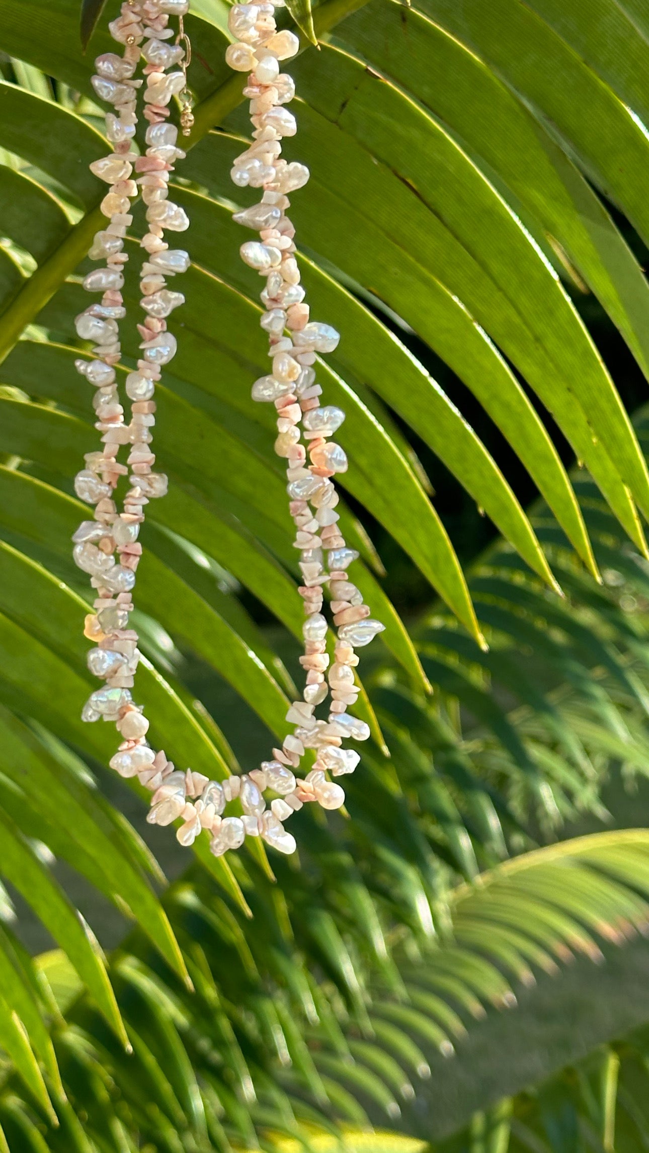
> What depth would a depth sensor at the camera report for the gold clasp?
around 577 millimeters
